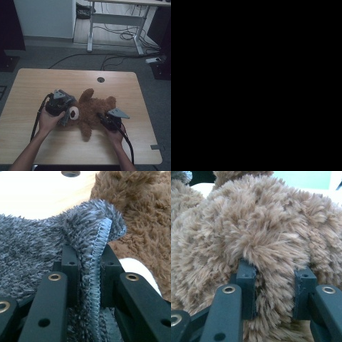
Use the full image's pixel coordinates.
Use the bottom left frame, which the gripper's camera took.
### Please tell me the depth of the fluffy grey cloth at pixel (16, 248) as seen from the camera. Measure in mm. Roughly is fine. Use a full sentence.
The camera is separated from the fluffy grey cloth at pixel (16, 248) by 123 mm.

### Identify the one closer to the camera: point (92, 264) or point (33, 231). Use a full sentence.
In the comparison between point (92, 264) and point (33, 231), the closer to the camera is point (92, 264).

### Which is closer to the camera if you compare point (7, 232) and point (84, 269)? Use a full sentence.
Comparing point (7, 232) with point (84, 269), the nearer to the camera is point (84, 269).

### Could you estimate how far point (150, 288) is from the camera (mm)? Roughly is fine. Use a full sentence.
Point (150, 288) lies at roughly 69 mm from the camera.

